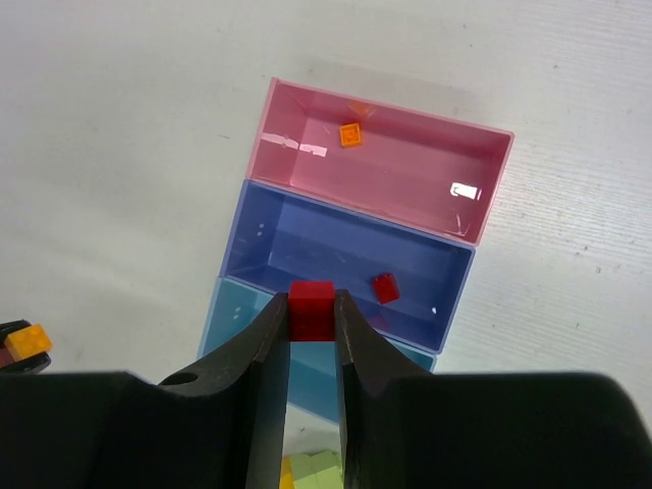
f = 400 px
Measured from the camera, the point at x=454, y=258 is 0.320 m away.
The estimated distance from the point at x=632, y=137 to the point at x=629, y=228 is 0.067 m.
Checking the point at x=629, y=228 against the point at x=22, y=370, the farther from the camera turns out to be the point at x=629, y=228.
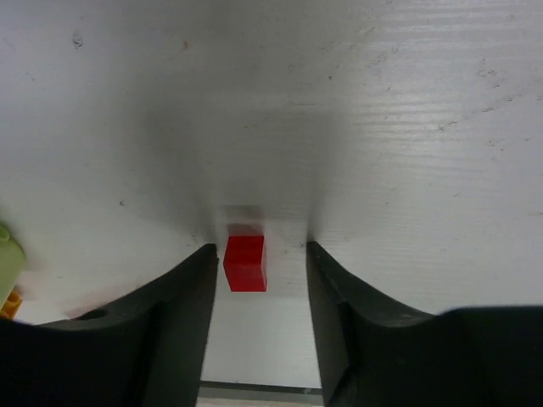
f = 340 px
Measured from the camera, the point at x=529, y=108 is 0.102 m away.
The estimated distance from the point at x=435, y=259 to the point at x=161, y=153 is 0.124 m.
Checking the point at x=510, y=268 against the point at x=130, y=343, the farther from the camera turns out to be the point at x=510, y=268.
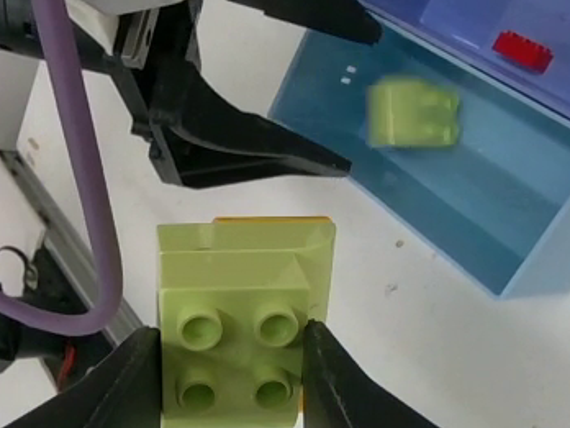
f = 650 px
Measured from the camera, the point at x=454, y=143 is 0.357 m away.
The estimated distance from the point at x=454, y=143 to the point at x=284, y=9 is 0.119 m.
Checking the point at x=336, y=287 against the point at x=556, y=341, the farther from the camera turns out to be the point at x=336, y=287.
